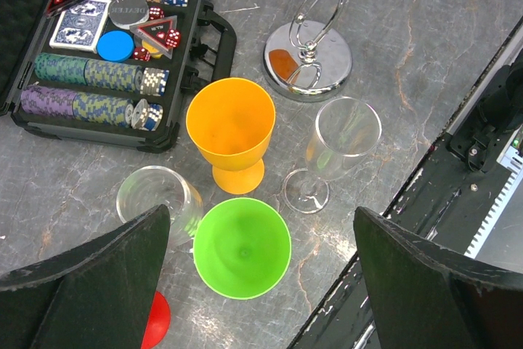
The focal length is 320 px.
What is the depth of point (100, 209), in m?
0.428
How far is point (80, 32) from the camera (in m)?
0.442
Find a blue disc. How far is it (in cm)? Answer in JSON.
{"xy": [115, 43], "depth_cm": 43.9}
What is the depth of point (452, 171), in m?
0.468
